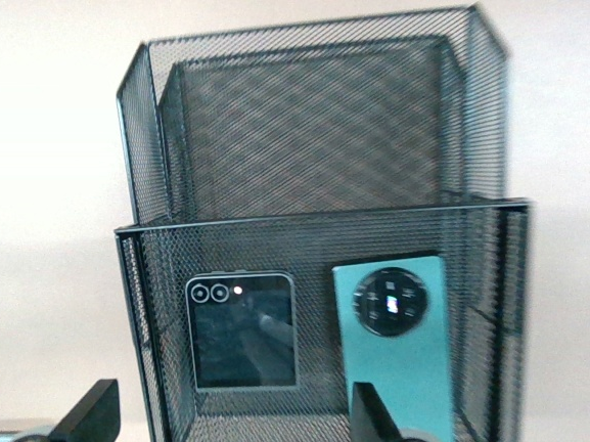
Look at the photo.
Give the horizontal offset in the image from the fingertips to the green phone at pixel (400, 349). 98 millimeters to the right.
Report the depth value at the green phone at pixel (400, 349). 253 millimeters.
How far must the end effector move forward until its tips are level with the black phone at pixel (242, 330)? 102 millimeters.
